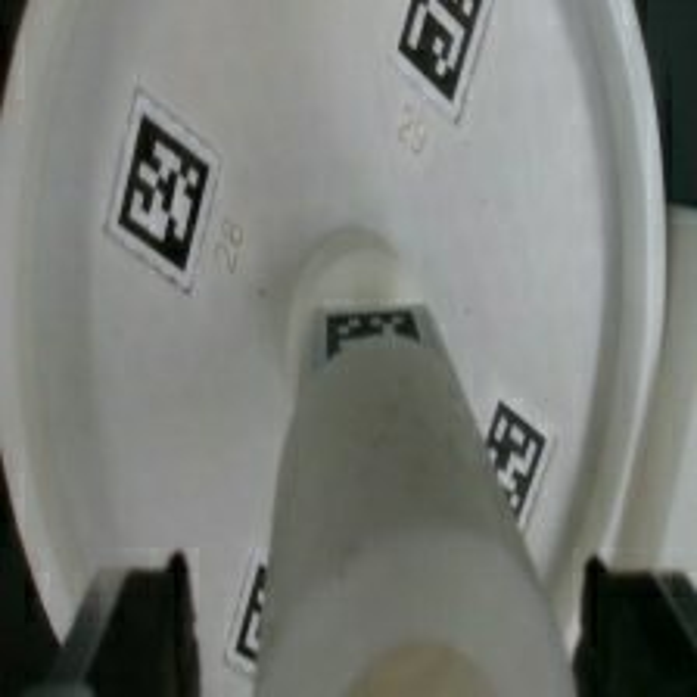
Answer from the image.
The point at (427, 32) has a depth from the camera of 15 centimetres.
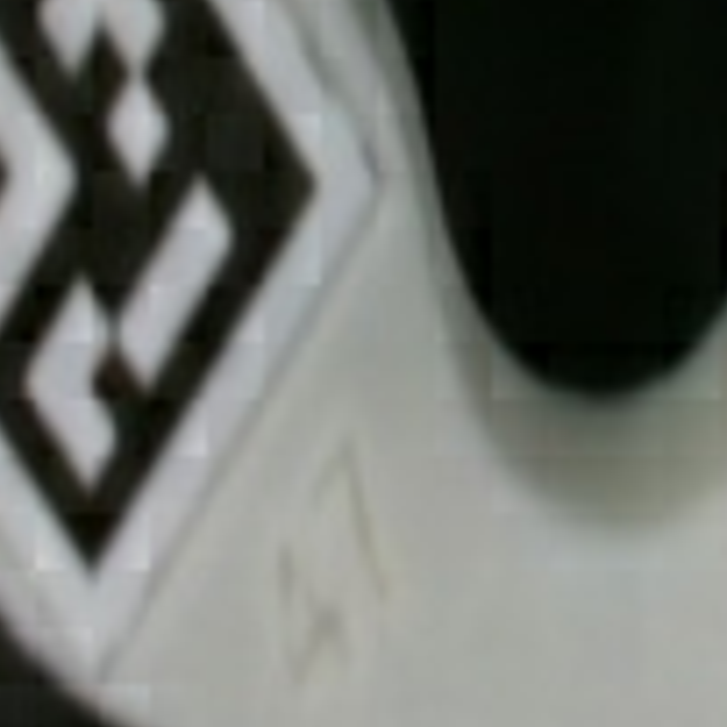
The point at (473, 74) has a depth from the camera of 10 centimetres.
